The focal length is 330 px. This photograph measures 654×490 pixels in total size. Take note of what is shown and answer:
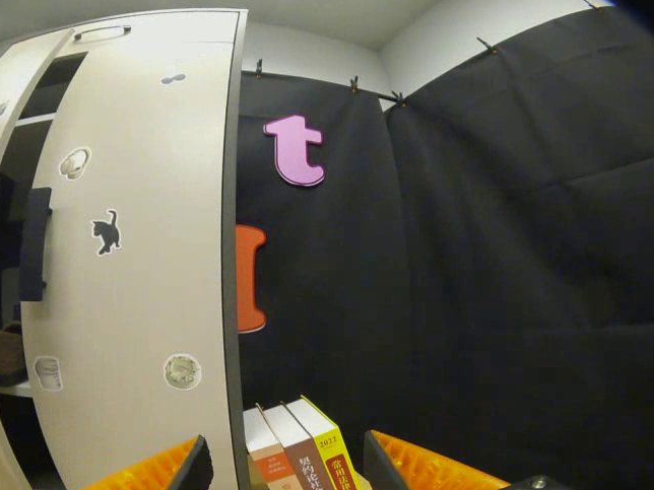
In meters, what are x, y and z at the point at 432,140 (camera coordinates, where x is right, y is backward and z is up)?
(0.404, -1.127, 0.454)

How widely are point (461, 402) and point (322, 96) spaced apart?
138.3 centimetres

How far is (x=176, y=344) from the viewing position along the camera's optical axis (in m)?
0.31

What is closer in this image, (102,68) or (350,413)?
(102,68)

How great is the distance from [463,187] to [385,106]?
0.69 m

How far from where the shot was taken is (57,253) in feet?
0.89

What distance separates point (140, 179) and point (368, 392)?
1.00 meters

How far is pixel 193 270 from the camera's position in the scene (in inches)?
13.32

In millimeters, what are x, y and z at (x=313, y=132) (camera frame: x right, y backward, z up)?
(-39, -1177, 492)

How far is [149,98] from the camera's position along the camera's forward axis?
36.0 centimetres

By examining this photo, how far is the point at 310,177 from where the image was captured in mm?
1123

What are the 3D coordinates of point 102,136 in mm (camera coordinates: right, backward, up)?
(-277, -322, 173)

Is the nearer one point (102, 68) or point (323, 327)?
point (102, 68)

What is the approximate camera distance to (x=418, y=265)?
1118 millimetres

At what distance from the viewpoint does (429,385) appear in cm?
94.6

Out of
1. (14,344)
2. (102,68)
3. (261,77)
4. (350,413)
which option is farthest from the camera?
(261,77)

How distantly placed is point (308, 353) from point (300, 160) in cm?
74.4

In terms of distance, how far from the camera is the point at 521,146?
30.16 inches

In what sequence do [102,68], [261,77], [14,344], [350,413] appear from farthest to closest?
[261,77] > [350,413] > [102,68] > [14,344]

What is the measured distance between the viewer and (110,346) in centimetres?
27.7

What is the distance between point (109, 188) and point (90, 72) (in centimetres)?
26.3

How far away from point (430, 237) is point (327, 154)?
506 millimetres

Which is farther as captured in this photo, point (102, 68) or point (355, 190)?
point (355, 190)
